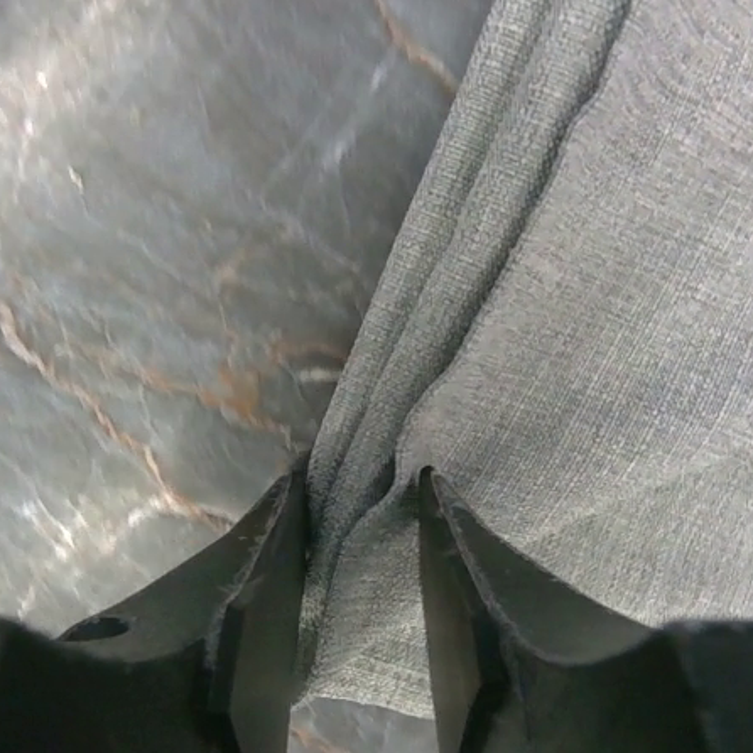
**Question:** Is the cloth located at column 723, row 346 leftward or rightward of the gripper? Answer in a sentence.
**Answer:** The cloth is positioned to the gripper's right.

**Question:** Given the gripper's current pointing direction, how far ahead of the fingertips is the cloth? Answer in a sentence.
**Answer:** To be level with the cloth, the gripper must still advance 1.0 inches.

